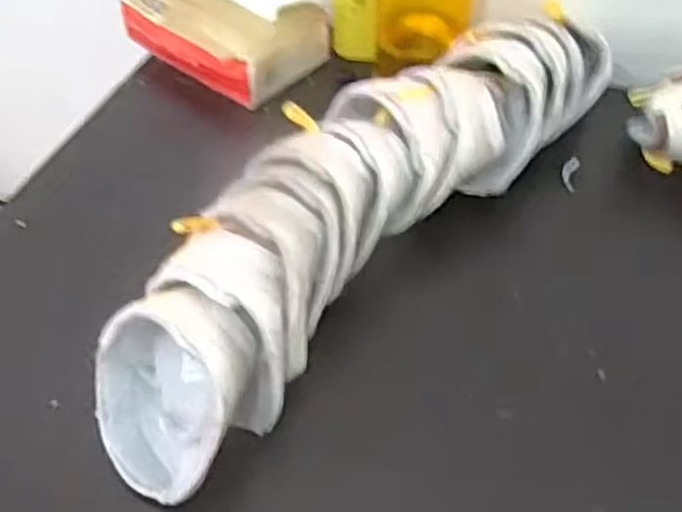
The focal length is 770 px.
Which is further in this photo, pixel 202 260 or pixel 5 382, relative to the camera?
pixel 5 382

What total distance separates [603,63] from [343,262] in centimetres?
27.4

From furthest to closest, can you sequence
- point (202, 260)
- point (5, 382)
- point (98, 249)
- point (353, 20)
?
point (353, 20), point (98, 249), point (5, 382), point (202, 260)

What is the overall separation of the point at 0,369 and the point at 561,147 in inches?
17.76

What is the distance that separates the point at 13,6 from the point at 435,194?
3.541ft

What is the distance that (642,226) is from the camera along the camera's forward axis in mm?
594

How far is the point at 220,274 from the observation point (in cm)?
39.1

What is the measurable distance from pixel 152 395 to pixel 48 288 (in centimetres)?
17.5

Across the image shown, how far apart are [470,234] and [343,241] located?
179mm

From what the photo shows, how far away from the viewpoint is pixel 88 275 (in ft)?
1.899

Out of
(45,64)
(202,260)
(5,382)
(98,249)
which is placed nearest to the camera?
(202,260)

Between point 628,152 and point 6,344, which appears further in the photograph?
point 628,152

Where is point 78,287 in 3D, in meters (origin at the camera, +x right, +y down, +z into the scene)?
(-0.197, 0.023, 0.574)

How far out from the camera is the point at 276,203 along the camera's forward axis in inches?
16.98

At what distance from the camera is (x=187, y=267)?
0.400m

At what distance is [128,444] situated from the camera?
1.374 feet

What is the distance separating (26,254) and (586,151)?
43.1 centimetres

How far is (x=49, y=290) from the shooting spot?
55.7 cm

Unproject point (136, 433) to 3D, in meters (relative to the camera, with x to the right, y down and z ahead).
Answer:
(-0.112, 0.097, 0.423)

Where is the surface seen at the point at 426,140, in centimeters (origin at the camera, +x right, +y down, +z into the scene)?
(5.5, -7.4, 49.1)

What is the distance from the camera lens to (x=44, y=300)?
0.555m

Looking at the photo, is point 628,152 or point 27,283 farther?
point 628,152

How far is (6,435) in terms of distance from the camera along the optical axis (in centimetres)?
52.8
